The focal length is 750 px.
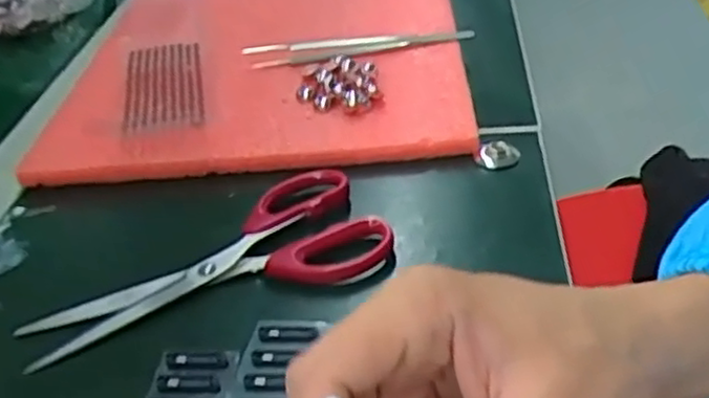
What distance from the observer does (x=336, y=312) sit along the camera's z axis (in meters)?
0.337

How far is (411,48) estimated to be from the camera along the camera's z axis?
0.501m

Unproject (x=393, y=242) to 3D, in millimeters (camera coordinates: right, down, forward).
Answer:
(19, 21, 366)

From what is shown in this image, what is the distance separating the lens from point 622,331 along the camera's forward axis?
0.760ft

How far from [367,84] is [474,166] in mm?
86

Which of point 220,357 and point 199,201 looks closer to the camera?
point 220,357

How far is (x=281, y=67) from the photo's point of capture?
50.5 centimetres

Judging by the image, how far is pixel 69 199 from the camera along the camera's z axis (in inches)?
17.21

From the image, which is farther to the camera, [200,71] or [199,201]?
[200,71]

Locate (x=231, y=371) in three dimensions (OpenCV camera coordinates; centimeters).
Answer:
(-5.1, 7.1, 31.3)

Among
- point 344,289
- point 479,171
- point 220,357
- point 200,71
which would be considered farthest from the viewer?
point 200,71

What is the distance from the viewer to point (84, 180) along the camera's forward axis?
435 millimetres

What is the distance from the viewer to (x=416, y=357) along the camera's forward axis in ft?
0.718

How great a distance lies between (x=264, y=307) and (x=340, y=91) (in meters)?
0.164

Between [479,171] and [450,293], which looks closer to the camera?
[450,293]

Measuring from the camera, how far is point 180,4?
600mm

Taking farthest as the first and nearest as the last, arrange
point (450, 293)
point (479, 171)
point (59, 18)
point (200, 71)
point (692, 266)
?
point (59, 18) → point (200, 71) → point (479, 171) → point (692, 266) → point (450, 293)

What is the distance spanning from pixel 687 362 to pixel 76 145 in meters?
0.327

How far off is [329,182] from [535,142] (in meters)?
0.121

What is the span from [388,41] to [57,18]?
0.330 m

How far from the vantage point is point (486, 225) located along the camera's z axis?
0.374 meters

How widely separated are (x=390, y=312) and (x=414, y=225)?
0.531ft

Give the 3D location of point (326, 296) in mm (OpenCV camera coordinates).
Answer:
(-13, 46, 351)
